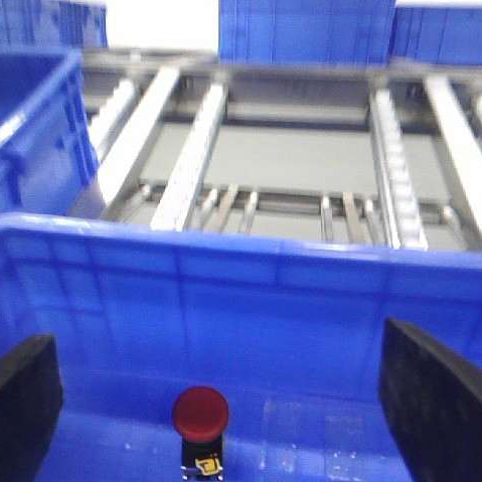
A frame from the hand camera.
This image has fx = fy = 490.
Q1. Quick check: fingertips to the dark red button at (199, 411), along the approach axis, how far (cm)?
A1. Estimated 17.3 centimeters.

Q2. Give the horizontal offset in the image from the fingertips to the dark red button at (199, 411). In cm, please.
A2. Close to 1.1 centimeters left.

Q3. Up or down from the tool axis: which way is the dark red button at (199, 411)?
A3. It's down in the gripper's frame.

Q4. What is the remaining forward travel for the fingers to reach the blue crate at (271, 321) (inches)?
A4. 8.7 inches from the fingertips.

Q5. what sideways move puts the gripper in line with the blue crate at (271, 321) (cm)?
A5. 4.1 centimeters right, more or less.

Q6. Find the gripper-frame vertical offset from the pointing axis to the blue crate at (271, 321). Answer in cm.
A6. Go 12.2 centimeters down.

